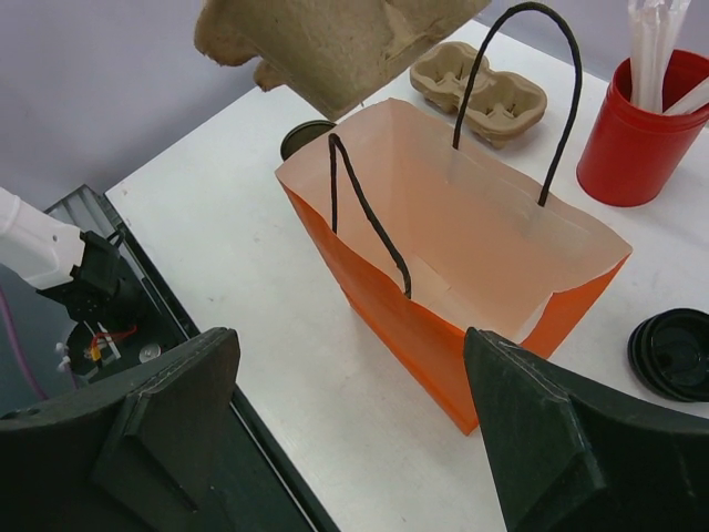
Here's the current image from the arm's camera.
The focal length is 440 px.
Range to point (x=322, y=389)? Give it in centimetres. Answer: 51 cm
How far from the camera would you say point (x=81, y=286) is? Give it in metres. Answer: 0.48 m
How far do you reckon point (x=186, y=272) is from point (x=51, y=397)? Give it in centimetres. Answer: 23 cm
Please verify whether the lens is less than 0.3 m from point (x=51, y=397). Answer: no
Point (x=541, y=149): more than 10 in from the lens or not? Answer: yes
